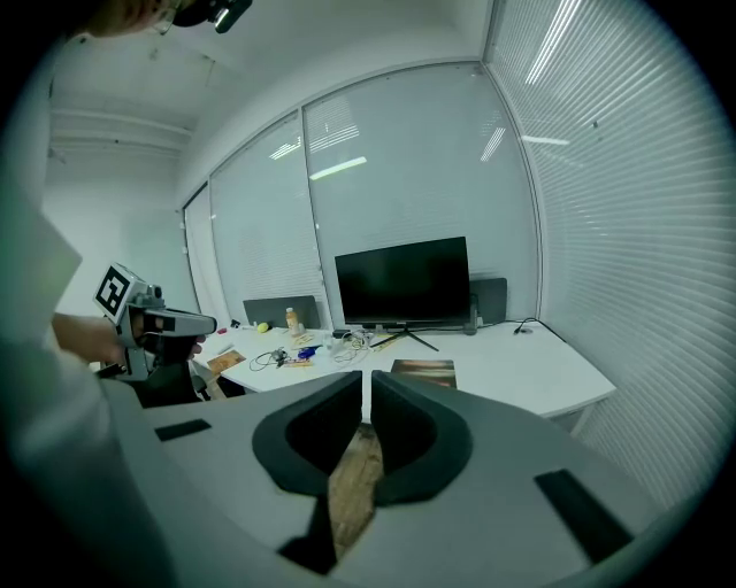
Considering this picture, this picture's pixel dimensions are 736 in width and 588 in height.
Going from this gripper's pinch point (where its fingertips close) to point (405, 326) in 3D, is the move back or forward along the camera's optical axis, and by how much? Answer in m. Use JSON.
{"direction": "forward", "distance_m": 0.795}

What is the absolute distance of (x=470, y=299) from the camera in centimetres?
73.9

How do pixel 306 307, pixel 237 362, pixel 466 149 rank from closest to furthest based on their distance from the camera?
pixel 466 149
pixel 237 362
pixel 306 307

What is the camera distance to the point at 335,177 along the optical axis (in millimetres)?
908

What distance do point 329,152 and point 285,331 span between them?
1.239 metres

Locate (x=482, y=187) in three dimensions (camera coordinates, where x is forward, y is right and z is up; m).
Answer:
(0.700, 0.561, 0.516)

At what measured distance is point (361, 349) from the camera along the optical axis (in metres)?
0.825

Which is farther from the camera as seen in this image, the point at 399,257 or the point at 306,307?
the point at 306,307

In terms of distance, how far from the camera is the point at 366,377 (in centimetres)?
62.4

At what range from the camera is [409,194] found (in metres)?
0.818

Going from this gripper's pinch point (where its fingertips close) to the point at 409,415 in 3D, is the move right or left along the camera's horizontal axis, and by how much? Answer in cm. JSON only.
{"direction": "right", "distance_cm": 2.6}

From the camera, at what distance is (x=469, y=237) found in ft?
2.558

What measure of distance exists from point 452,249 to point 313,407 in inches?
28.59

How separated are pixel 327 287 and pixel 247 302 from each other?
82.0 cm

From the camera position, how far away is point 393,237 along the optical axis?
895 millimetres

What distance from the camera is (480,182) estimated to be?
696 millimetres

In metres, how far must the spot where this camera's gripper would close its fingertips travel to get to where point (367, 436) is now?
1.346

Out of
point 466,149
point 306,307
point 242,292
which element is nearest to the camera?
point 466,149

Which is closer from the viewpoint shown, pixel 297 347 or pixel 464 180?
pixel 464 180

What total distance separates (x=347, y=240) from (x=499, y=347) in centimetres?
93.2

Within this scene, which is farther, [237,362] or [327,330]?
[327,330]

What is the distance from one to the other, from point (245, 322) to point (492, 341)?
6.177 ft

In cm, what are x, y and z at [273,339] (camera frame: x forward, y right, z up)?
(107.8, -65.9, -32.9)

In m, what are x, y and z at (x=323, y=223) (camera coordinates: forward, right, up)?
(0.994, -0.277, 0.412)

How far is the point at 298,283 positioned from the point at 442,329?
37.22 inches

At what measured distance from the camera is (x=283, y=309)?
46.98 inches

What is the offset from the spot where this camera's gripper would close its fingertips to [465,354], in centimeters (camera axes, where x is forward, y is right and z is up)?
(53.2, 39.9, -20.6)
